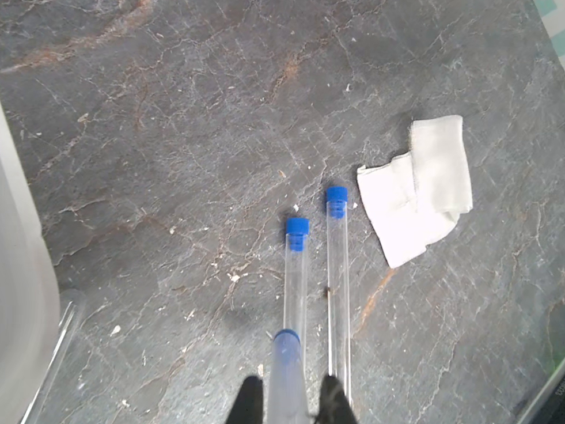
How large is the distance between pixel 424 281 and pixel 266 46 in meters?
0.22

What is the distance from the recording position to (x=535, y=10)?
497 mm

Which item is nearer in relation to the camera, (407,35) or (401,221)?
(401,221)

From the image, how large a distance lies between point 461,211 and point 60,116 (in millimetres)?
286

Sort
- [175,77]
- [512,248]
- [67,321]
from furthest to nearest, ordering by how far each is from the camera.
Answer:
[512,248], [175,77], [67,321]

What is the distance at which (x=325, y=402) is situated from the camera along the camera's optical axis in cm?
8.7

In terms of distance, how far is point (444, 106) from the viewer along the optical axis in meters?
0.37

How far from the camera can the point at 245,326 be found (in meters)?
0.25

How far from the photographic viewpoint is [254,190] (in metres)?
0.26

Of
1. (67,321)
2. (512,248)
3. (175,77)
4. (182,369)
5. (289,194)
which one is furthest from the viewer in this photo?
(512,248)

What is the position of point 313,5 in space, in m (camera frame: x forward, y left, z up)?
(0.317, -0.026, 0.166)

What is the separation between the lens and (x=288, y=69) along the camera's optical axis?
294mm

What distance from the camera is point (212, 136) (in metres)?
0.26

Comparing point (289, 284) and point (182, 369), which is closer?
point (182, 369)

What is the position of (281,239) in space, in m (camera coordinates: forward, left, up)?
(0.267, 0.000, -0.016)

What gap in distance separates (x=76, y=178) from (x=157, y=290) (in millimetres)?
74

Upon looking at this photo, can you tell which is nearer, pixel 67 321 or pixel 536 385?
pixel 67 321

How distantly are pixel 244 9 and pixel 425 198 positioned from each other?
0.20m

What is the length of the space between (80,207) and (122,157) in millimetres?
35

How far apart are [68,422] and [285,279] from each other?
0.14m

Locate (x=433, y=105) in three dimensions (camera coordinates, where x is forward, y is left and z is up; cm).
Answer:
(36.7, -14.7, 9.8)

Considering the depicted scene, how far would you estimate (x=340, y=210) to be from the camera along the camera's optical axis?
0.28m

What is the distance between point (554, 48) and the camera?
1.651 ft
